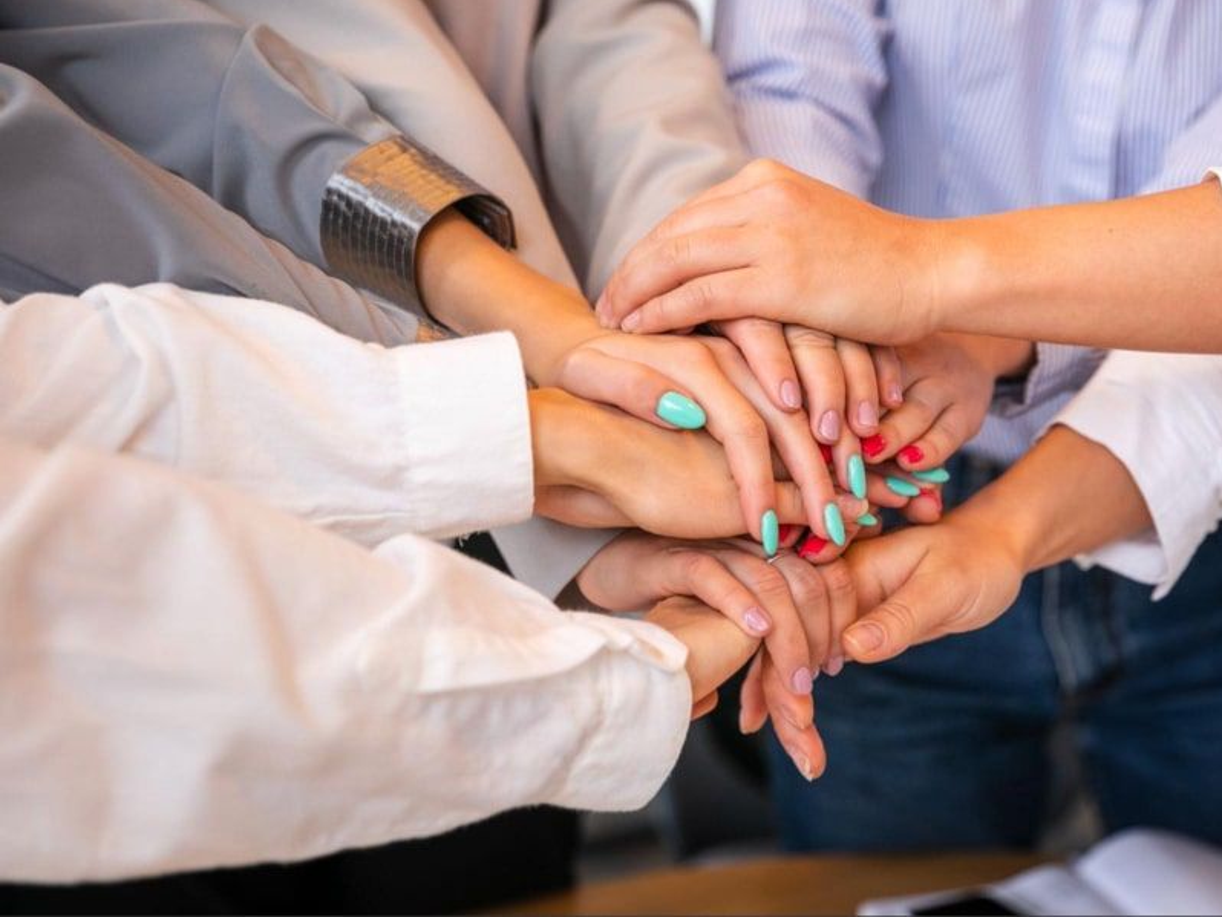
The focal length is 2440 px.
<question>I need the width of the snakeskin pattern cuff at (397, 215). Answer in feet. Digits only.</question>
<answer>0.3</answer>
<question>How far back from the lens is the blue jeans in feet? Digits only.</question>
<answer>5.2</answer>
